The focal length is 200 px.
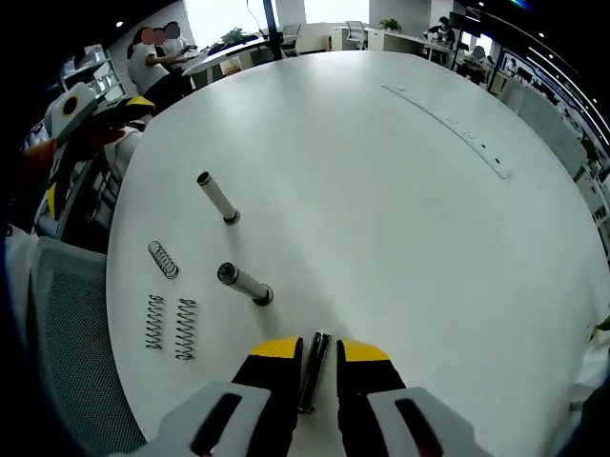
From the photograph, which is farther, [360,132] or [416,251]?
[360,132]

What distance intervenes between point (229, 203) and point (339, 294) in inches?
4.58

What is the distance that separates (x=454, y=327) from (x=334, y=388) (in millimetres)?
105

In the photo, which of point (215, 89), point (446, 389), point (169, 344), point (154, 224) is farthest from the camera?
point (215, 89)

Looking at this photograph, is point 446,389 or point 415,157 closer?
point 446,389

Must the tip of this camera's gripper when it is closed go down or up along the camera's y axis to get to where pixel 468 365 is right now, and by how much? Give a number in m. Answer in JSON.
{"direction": "down", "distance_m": 0.038}

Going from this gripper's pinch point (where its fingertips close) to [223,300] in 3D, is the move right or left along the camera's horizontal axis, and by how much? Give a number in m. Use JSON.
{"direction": "left", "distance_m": 0.078}

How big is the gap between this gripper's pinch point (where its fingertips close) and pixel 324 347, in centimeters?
0.9

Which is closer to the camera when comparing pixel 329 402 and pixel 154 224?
pixel 329 402

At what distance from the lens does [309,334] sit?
13.5 cm

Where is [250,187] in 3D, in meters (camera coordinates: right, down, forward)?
(-0.067, -0.060, 0.199)

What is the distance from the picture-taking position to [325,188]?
190 mm

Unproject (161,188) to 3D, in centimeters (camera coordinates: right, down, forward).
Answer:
(-21.9, -8.1, 22.1)

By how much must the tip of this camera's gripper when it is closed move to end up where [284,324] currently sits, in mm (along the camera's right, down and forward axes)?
(-26, -3, 14)

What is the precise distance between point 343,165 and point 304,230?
3.49 inches

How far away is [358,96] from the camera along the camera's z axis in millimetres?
280

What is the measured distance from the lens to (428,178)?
189mm

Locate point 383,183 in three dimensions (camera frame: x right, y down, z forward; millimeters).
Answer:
(69, -61, 188)

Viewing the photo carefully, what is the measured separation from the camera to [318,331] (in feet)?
0.445

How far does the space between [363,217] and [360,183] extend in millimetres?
40

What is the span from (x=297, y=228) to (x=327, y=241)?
28 mm

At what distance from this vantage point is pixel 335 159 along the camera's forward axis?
20.7 cm

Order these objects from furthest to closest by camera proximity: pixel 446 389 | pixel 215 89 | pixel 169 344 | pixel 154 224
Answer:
pixel 215 89
pixel 154 224
pixel 169 344
pixel 446 389

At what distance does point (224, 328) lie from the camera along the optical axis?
0.140 meters

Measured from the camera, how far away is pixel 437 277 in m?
0.144

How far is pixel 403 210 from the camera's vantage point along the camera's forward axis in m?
0.173

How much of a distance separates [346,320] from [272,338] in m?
0.056
